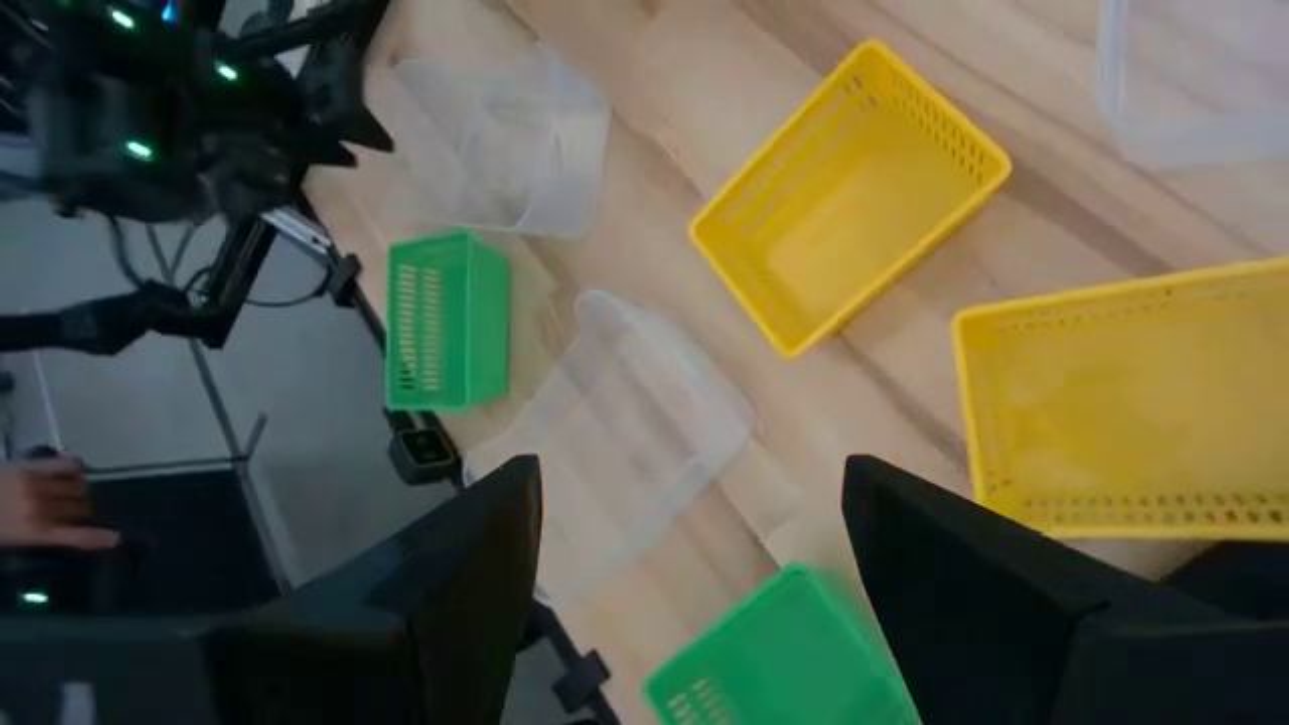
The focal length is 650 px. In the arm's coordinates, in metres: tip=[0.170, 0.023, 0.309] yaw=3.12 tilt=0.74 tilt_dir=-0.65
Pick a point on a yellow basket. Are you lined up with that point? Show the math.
Yellow basket: at (1124, 391)
Spot straight below the gripper: (976, 426)
Gap right in the image: about 0.062 m
Gap up in the image: about 0.018 m
Image right, in the arm's axes = (cos(yaw), sin(yaw)) = (cos(3.12), sin(3.12)) = (-1.000, 0.022)
Image up, in the arm's axes = (-sin(yaw), cos(yaw)) = (-0.022, -1.000)
Move = gap right * image right + gap up * image up = 0.062 * (-1.000, 0.022) + 0.018 * (-0.022, -1.000) = (-0.062, -0.017) m
Target = tip + move = (0.170, 0.023) + (-0.062, -0.017) = (0.108, 0.006) m
Length of the move = sqrt((-0.062)^2 + (-0.017)^2) = 0.064 m
Lined up (within 0.02 m)? 0.064 >= 0.02, so no
